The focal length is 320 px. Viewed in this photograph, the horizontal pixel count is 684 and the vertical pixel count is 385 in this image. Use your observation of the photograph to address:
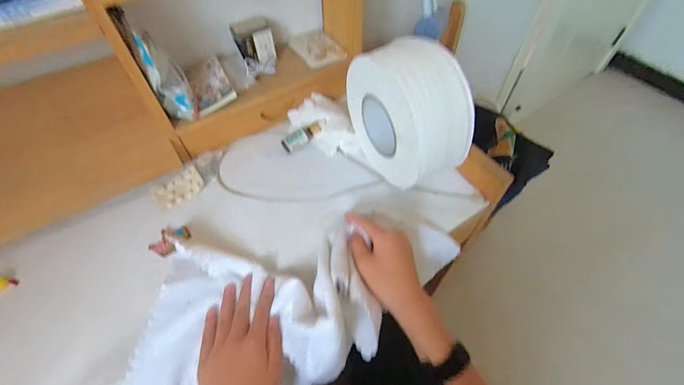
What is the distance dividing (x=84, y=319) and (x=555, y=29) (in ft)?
5.167

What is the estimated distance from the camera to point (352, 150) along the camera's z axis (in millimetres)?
596

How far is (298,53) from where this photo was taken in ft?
2.193

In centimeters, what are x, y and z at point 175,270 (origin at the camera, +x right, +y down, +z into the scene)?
(-24.2, 11.4, 46.3)

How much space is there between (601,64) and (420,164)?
6.798 feet

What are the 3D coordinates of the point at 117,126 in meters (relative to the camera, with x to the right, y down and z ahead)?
(-0.366, -0.108, 0.521)

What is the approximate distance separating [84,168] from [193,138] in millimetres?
173

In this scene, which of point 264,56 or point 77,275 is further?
point 264,56

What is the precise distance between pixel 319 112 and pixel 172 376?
48.2cm

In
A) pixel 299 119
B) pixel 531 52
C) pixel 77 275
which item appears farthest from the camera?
pixel 531 52

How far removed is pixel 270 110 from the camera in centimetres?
62.8

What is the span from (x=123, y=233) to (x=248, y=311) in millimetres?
262

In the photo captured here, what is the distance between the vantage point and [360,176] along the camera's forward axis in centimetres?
58.6

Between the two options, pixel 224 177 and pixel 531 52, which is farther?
pixel 531 52

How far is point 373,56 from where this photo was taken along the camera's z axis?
43.5 centimetres

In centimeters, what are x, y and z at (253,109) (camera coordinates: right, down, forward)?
(-17.0, -15.9, 61.1)

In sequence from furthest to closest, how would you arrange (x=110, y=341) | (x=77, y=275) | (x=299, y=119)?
1. (x=299, y=119)
2. (x=77, y=275)
3. (x=110, y=341)

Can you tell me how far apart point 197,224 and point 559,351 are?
1365mm

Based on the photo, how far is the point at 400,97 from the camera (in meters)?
0.412

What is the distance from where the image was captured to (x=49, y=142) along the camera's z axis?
0.496 metres

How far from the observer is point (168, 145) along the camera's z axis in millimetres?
559

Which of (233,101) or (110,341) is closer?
(110,341)

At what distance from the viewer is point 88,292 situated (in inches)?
18.02
